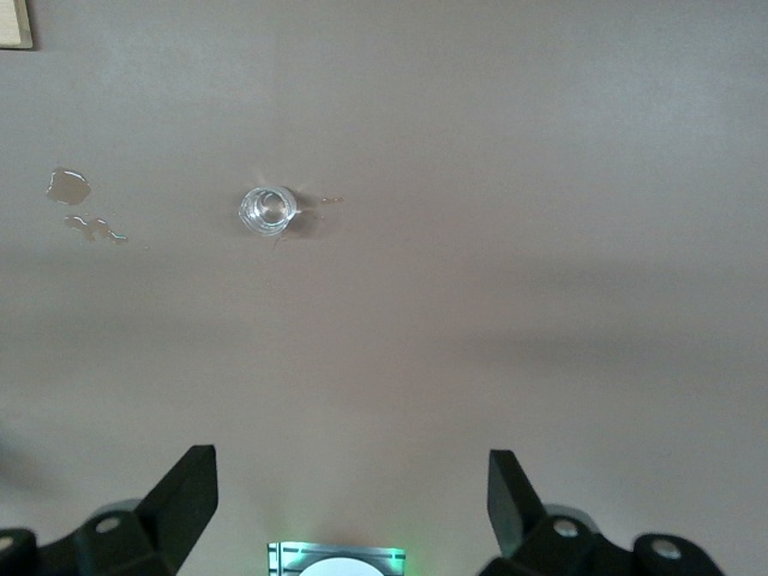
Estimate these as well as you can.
Question: Euclidean distance, fingertips → the tumbler?
[a] 0.57 m
[b] 0.41 m
[c] 0.80 m
[d] 1.12 m
Answer: [b] 0.41 m

